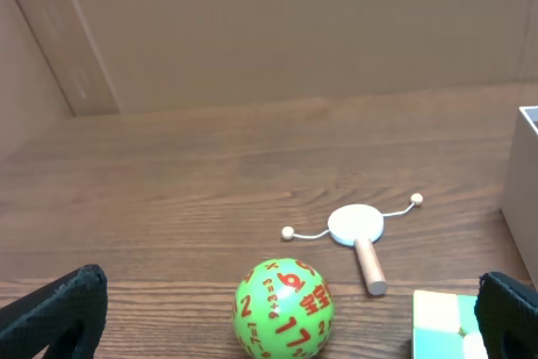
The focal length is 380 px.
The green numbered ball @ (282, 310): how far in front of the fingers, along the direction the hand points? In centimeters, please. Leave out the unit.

8.4

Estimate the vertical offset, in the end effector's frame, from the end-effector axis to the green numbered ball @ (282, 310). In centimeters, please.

down 10.6

